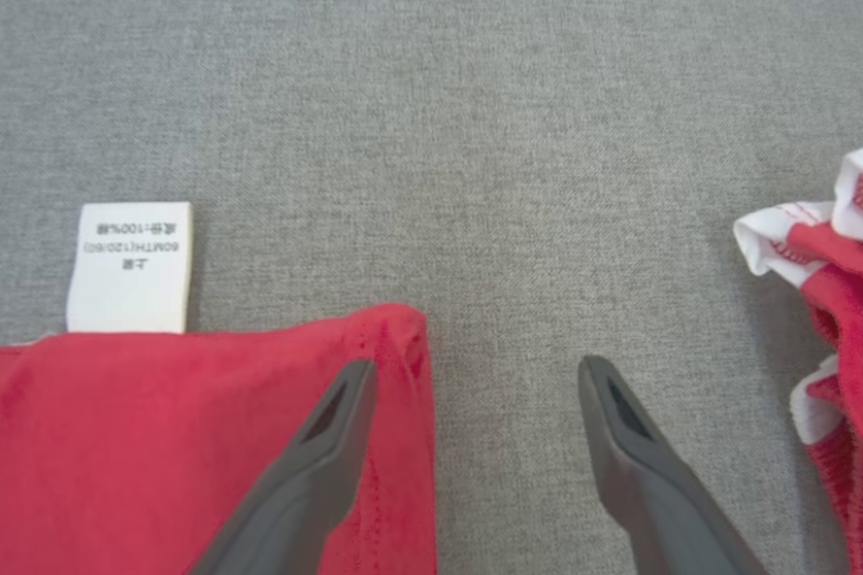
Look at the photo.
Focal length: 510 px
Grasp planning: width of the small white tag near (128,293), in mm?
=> Around 28 mm, I'd say.
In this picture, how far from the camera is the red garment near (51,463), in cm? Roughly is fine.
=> Its depth is about 11 cm.
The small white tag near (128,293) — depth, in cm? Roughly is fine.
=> 12 cm, roughly.
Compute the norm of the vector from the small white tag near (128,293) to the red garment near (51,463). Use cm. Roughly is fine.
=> Roughly 4 cm in a straight line.
